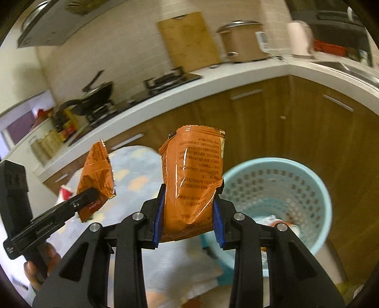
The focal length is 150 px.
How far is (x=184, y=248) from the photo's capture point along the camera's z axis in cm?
20.2

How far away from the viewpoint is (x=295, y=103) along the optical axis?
0.510 meters

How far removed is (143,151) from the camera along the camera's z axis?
17.34 inches

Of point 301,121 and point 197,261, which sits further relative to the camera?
point 301,121

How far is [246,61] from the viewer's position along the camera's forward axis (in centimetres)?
60.1

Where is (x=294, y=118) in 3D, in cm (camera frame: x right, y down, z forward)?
(51.6, -17.4, 56.5)

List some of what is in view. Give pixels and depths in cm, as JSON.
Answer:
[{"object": "wider orange packet", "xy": [194, 180], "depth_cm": 10.5}]

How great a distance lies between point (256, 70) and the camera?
444 mm

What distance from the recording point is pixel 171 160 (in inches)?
4.58

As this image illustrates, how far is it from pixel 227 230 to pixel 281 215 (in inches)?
16.60

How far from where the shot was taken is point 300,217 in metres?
0.276

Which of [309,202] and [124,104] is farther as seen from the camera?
[124,104]

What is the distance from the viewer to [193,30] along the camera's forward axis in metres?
0.720

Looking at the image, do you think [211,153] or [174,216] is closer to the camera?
[174,216]

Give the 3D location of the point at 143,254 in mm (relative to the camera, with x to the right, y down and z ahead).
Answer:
(-77, 169, 195)

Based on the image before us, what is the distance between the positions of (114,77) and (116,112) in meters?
0.519

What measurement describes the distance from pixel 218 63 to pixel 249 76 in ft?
1.683

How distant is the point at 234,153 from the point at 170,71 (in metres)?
0.531
